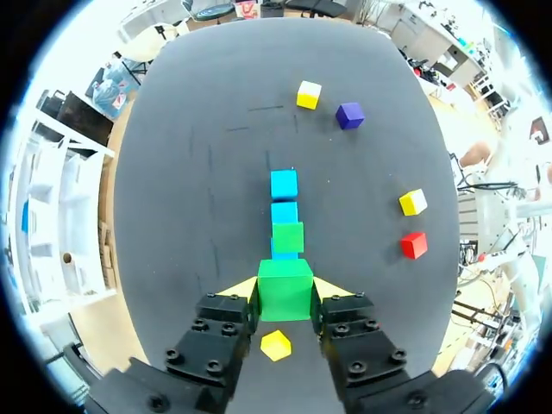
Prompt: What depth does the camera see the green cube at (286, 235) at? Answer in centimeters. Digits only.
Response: 17.7

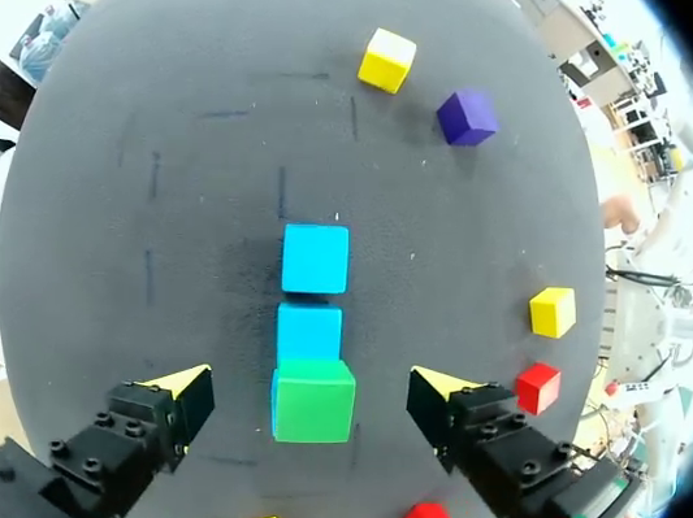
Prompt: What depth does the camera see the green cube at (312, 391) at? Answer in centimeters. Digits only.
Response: 9.8

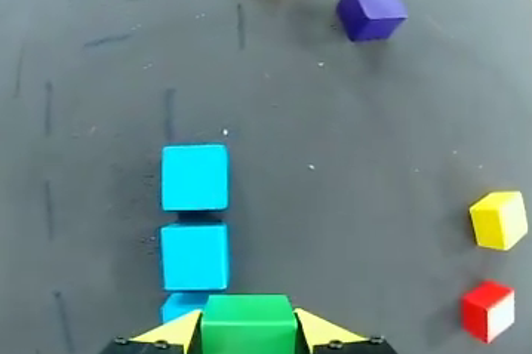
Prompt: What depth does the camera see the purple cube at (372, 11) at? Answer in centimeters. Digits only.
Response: 14.7

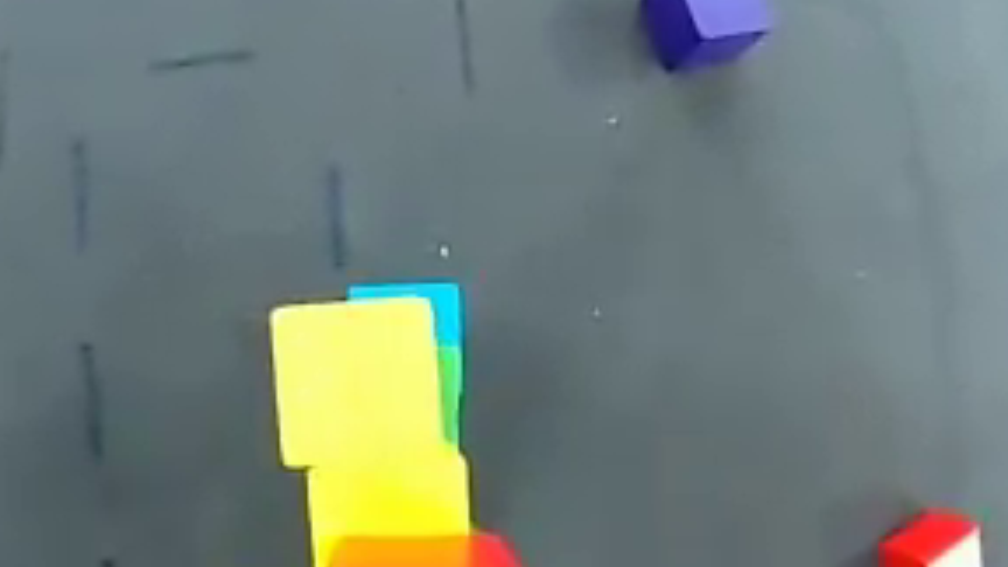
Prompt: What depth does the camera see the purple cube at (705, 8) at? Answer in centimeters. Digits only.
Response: 20.7

